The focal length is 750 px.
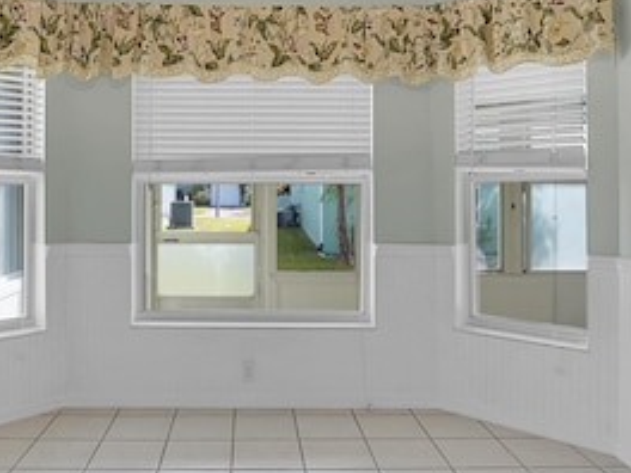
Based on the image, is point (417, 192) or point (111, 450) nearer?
point (111, 450)

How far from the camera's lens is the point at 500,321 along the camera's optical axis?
3.98 m

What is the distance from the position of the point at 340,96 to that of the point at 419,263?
0.98 m

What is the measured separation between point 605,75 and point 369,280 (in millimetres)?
1551

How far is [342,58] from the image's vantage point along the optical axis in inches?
152

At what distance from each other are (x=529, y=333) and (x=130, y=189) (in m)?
2.16

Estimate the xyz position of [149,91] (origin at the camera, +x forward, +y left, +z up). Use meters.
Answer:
(3.90, 0.90, 0.78)

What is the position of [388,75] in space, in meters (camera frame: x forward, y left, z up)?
(3.90, -0.37, 0.85)

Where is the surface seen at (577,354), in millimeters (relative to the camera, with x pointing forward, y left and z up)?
(3608, -1176, -528)

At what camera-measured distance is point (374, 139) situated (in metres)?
4.01

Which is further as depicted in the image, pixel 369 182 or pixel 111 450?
pixel 369 182

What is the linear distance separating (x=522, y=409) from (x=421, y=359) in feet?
1.83

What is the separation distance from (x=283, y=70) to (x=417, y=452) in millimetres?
1964

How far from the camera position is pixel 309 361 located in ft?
13.4

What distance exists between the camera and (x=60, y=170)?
3.86 m

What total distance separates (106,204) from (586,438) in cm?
259

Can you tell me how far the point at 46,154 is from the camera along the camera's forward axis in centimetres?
380

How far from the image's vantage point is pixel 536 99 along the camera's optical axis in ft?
12.0

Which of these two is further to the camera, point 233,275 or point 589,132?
point 233,275

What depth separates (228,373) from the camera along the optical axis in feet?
13.4

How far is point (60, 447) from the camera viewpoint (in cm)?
341
